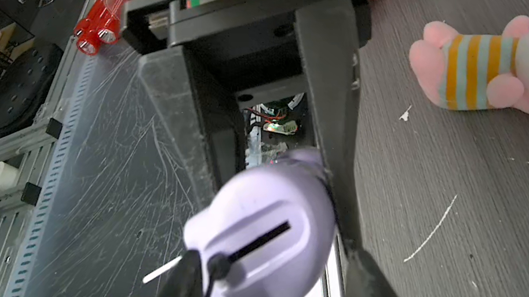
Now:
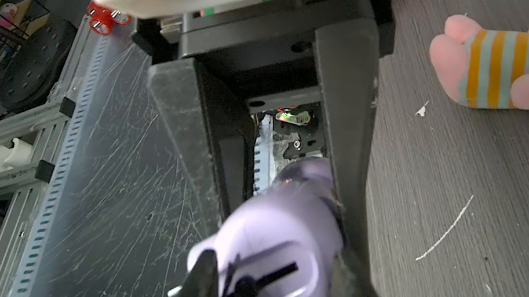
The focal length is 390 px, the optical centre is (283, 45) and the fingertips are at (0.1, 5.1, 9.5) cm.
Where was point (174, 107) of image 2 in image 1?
[165, 93]
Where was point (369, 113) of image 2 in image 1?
[350, 91]
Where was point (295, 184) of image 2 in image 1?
[285, 162]
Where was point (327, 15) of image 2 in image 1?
out of view
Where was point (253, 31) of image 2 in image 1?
[237, 17]
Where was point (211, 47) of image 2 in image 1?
[198, 35]
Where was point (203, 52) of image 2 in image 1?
[191, 40]
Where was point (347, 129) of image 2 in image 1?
[330, 101]
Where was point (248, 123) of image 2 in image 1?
[237, 117]
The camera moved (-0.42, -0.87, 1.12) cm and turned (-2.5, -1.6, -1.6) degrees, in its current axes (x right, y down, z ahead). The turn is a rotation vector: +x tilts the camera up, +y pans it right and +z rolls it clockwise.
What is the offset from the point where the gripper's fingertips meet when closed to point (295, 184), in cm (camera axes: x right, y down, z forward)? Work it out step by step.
Same point in image 1: (285, 162)
Lens distortion: small
Corrected for the turn = (285, 162) rotated by (2.5, 1.6, 1.6) degrees = (293, 144)
Shift in y = 144 - 184 = -40 px
Pixels from centre = 144 - 45 = 99 px
Depth = (focal length · move down - pixels from centre · move ahead) / shift = (390 · (-0.87) - 99 · 1.12) / (-40) = (-339.3 - 110.88) / (-40) = -450.18 / (-40) = 11.3 cm
Right of the camera ≈ 0.4 cm
Down from the camera ≈ 3.7 cm
From the fingertips = (right, down, depth) - fingertips = (0.4, 3.7, 11.3) - (0.1, 5.1, 9.5) = (0.3, -1.4, 1.8) cm
Between the fingers? no
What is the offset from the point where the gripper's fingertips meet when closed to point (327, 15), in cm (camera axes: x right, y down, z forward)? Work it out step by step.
Same point in image 1: out of view, so can't triangulate
Depth ≈ 13.8 cm
Right of the camera = (x - centre x) · depth / focal length = (327 - 283) · 13.8 / 390 = 1.6 cm
Down from the camera = (y - centre y) · depth / focal length = (15 - 45) · 13.8 / 390 = -1.1 cm
From the fingertips = (right, down, depth) - fingertips = (1.6, -1.1, 13.8) - (0.1, 5.1, 9.5) = (1.5, -6.2, 4.3) cm
Between the fingers? no
